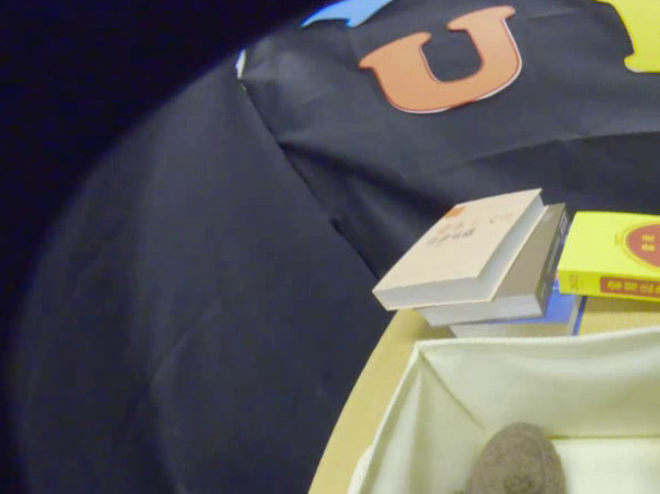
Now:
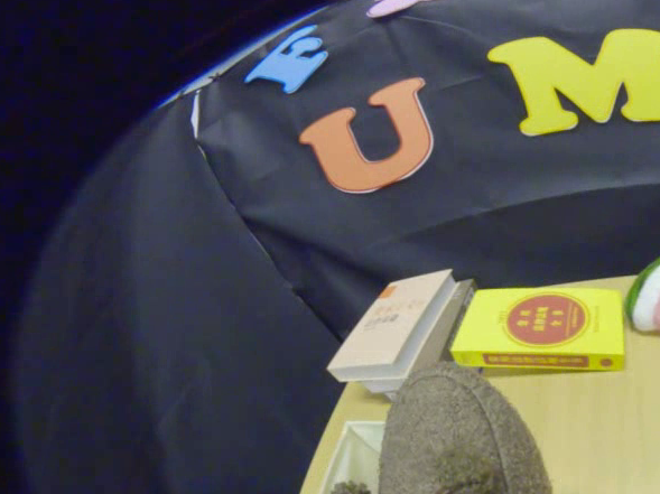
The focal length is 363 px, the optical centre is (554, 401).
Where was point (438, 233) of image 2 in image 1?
[516, 158]
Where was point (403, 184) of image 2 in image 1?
[481, 104]
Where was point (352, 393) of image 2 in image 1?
[401, 329]
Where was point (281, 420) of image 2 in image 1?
[301, 372]
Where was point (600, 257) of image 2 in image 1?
out of view
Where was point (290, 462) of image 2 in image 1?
[309, 423]
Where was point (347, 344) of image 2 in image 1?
[404, 262]
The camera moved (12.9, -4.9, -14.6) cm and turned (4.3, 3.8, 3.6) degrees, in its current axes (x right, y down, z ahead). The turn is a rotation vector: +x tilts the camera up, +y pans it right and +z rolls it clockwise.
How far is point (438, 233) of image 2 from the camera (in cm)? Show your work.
Same point in image 1: (516, 158)
Lens distortion: too large to triangulate
Depth by eye ≈ 71.6 cm
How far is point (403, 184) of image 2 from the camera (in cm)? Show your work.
Same point in image 1: (481, 104)
Lens distortion: too large to triangulate
Depth by eye ≈ 60.8 cm
